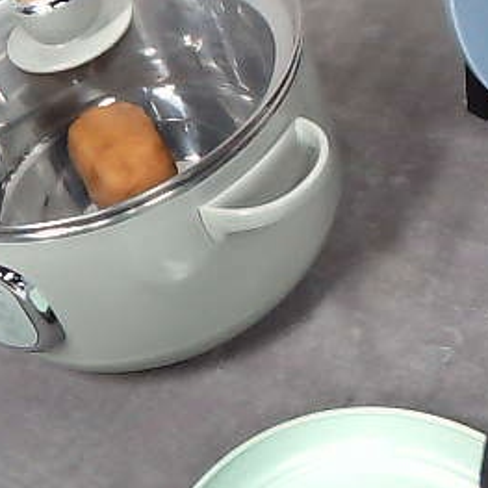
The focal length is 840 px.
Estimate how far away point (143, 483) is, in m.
0.45
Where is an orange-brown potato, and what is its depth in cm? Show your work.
Location: (117, 153)
Endpoints: (78, 168), (156, 129)
Span in pixels = √((156 − 78)² + (168 − 129)²) = 87 px
Physical span ≈ 5.1 cm
Distance = focal length × physical span / span in pixels = 840 × 5.1 / 87 = 49.2 cm
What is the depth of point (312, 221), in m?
0.43
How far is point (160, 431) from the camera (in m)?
0.46
